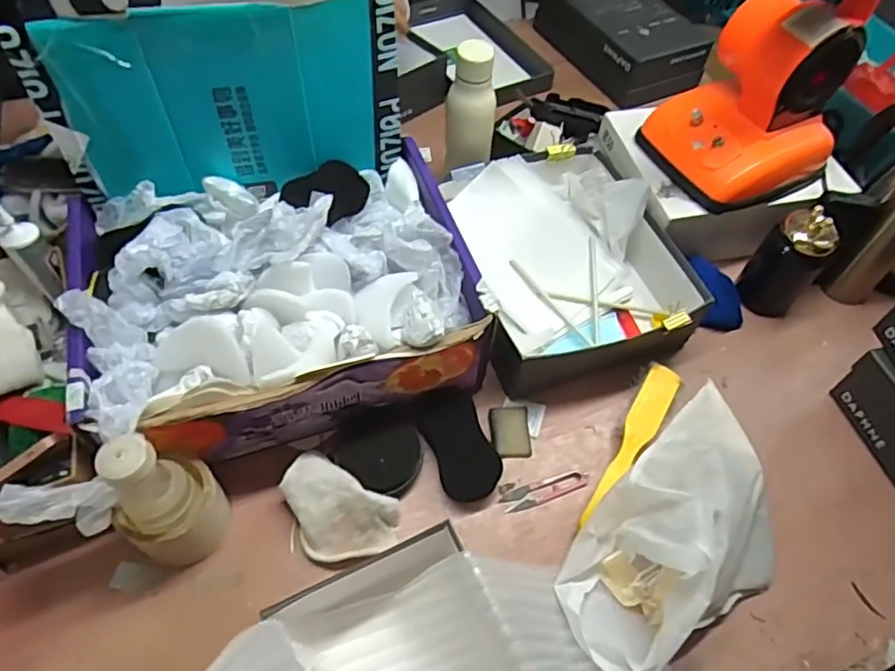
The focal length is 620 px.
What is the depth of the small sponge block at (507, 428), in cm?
71.6
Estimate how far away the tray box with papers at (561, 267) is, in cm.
82.0
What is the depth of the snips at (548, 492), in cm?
68.6
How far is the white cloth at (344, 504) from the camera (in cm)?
63.3
